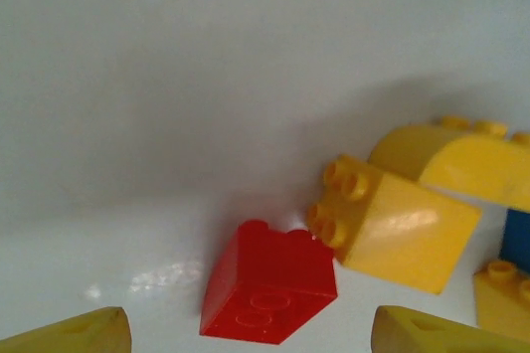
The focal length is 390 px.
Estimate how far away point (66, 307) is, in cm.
13.8
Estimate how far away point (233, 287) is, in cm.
11.3
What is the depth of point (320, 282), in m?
0.118
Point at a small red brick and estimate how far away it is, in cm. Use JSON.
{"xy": [268, 287], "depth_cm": 11.4}
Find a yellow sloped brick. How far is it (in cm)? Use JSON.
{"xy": [393, 227], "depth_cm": 11.8}
